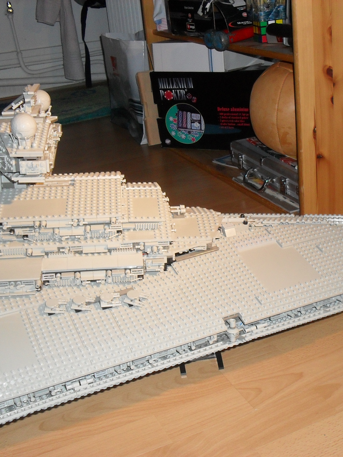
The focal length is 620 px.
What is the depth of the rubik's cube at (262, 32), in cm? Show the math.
Opposite edges: (252, 21), (283, 21)
Real span ≈ 7.4 cm
Span in the image = 283 - 252 = 31 px
Distance from the camera = focal length * real span / span in the image = 620 * 7.4 / 31 = 148.0 cm
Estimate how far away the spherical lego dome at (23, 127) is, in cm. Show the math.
Opposite edges: (24, 112), (24, 139)
Real span ≈ 3.5 cm
Span in the image = 139 - 112 = 27 px
Distance from the camera = focal length * real span / span in the image = 620 * 3.5 / 27 = 80.4 cm
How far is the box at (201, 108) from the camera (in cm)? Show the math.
Opposite edges: (149, 73), (261, 73)
Real span ≈ 36.1 cm
Span in the image = 261 - 149 = 112 px
Distance from the camera = focal length * real span / span in the image = 620 * 36.1 / 112 = 199.8 cm
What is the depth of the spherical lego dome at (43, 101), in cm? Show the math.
Opposite edges: (43, 90), (43, 111)
Real span ≈ 3.1 cm
Span in the image = 111 - 90 = 21 px
Distance from the camera = focal length * real span / span in the image = 620 * 3.1 / 21 = 91.5 cm
